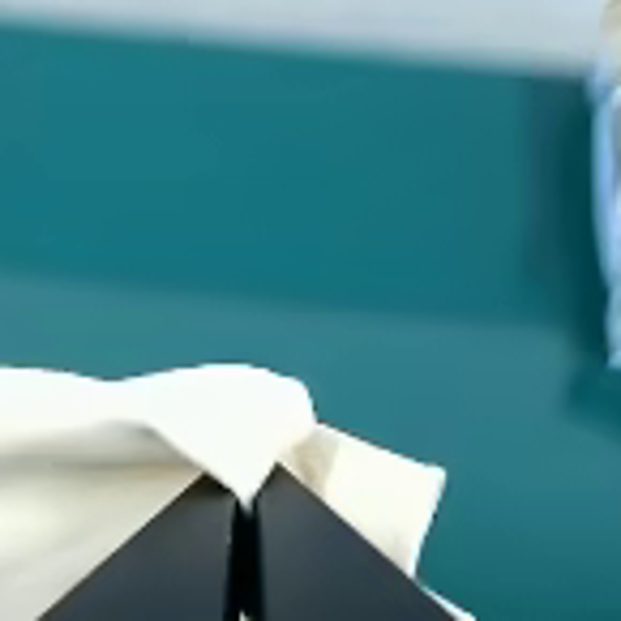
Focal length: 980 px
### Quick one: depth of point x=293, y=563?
Close to 12.5cm.

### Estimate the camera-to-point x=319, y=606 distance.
Looks like 11.3cm.

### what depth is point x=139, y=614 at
Point x=139, y=614 sits about 10.6cm away.

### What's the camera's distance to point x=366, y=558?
Estimated at 12.5cm.

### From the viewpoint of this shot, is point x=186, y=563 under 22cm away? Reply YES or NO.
YES

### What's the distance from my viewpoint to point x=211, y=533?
Roughly 13.2cm.

